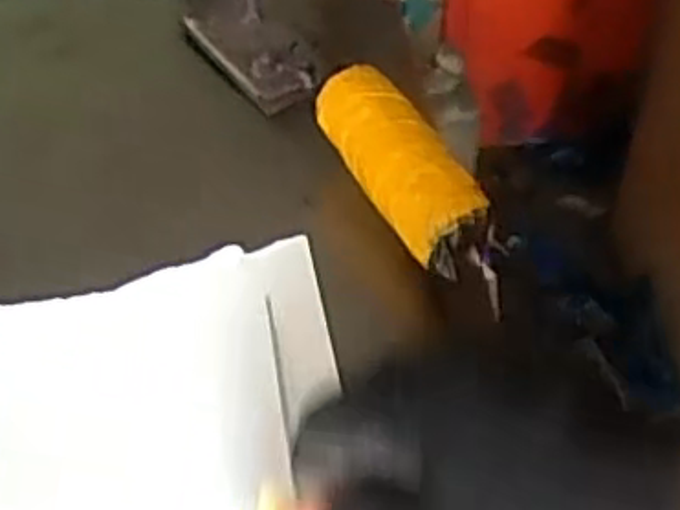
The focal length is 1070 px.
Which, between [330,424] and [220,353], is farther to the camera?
[220,353]

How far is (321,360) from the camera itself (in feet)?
1.401

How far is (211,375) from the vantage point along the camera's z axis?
426 mm

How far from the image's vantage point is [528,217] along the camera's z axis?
1479mm

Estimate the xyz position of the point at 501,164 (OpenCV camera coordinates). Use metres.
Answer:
(0.234, -0.132, 1.534)

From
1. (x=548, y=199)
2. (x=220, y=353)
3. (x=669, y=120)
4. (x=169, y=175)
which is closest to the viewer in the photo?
(x=220, y=353)

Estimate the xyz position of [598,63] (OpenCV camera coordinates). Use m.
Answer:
(0.369, -0.275, 1.501)

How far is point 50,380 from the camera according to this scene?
1.361 ft

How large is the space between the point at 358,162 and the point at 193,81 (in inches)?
5.21

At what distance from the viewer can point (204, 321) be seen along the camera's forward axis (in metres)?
0.431

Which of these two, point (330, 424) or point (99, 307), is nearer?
point (330, 424)

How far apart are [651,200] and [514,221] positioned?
0.625ft

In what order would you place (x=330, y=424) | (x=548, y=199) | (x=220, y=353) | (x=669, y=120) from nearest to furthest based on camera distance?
(x=330, y=424)
(x=220, y=353)
(x=669, y=120)
(x=548, y=199)

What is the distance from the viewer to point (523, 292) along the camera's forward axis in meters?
1.344

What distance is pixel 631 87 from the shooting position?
1.481m

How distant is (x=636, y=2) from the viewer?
1.407m

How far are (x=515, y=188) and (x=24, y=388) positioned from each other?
1170 mm

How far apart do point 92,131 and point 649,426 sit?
1.085 feet

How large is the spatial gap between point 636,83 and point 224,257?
3.800 feet

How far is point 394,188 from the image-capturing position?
0.436 meters

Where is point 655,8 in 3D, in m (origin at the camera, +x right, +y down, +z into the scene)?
(0.422, -0.331, 1.396)

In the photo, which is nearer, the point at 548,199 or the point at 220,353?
the point at 220,353

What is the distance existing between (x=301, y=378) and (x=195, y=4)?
214 mm
